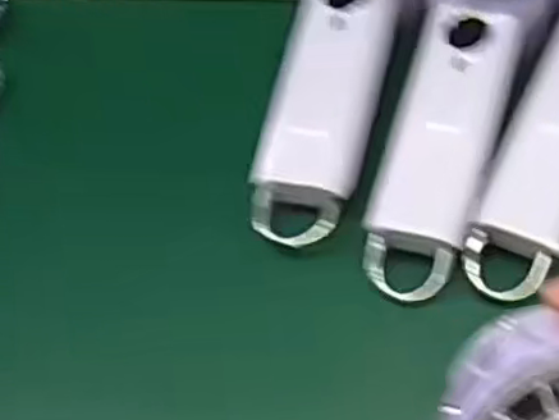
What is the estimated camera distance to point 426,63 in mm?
391

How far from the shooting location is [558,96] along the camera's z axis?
14.60 inches

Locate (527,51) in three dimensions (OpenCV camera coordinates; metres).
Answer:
(0.115, -0.074, 0.397)

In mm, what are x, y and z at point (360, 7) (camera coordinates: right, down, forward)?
(39, -94, 411)

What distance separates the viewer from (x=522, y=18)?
0.394m

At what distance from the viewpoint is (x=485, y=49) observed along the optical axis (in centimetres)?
38.6

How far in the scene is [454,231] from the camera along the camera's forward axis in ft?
1.171

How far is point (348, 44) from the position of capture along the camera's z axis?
1.339 ft

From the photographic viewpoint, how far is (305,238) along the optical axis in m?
0.389

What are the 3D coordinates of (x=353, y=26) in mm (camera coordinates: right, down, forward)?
(36, -84, 408)

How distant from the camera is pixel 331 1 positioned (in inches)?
16.62

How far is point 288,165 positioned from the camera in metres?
0.391
